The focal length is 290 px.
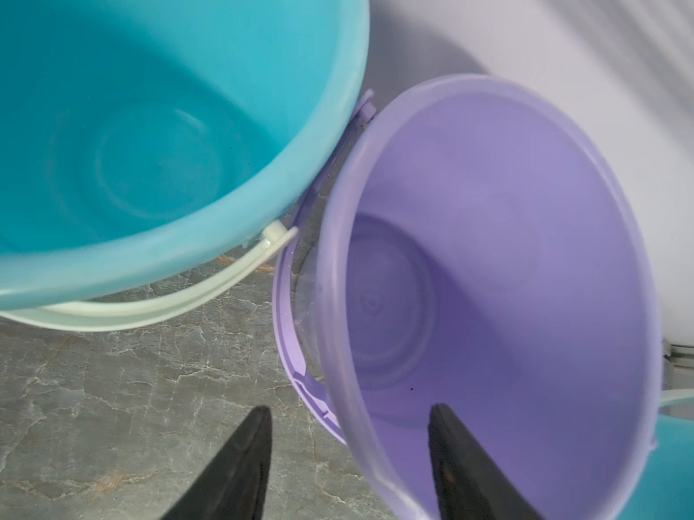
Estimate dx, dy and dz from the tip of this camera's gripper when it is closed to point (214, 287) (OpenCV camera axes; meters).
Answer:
(-0.047, -0.040, 0.009)

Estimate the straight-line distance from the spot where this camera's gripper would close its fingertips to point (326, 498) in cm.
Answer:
22.3

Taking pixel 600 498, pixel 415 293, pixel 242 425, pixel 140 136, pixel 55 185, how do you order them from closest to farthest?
pixel 242 425
pixel 600 498
pixel 55 185
pixel 140 136
pixel 415 293

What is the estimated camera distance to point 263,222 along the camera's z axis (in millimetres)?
93

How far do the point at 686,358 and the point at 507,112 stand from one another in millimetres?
642

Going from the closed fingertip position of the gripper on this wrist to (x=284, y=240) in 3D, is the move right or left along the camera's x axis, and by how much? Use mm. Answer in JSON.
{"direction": "left", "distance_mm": 20}

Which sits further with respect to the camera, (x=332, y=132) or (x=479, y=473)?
(x=332, y=132)

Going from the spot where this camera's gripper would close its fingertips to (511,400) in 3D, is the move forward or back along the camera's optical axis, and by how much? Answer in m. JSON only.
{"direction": "forward", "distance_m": 0.116}

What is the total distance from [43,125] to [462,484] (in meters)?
0.300

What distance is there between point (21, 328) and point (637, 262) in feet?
1.320

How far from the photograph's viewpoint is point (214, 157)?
0.258 meters

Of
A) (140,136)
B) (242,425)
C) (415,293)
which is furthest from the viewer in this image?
(415,293)

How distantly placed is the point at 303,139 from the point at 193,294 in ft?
0.217

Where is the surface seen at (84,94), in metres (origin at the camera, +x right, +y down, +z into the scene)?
(-0.192, -0.113, 0.209)

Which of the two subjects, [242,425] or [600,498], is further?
[600,498]

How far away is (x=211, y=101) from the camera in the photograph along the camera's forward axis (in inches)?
9.73

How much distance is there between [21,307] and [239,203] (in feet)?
0.186

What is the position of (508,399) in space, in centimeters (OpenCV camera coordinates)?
(11.7, 9.5, 21.4)

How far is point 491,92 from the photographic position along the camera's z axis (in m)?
0.144

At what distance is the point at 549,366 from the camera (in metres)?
0.204

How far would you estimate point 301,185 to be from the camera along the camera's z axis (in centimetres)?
9.7

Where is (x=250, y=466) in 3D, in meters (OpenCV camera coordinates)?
(-0.026, 0.051, 0.077)

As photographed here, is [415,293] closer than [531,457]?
No

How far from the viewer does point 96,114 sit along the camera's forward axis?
221 mm

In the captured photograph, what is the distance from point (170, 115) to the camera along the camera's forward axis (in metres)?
0.248

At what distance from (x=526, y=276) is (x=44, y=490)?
0.366 meters

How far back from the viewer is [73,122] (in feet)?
0.695
